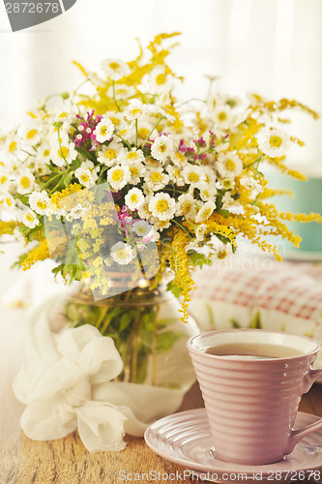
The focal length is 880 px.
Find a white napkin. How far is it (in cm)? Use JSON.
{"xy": [83, 388], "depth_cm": 64.6}
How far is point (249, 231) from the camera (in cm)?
62.8
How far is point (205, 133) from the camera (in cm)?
65.0
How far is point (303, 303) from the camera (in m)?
0.773
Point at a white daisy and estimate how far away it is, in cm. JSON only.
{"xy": [274, 142], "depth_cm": 62.0}
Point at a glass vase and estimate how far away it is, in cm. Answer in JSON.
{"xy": [138, 331], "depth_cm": 66.2}
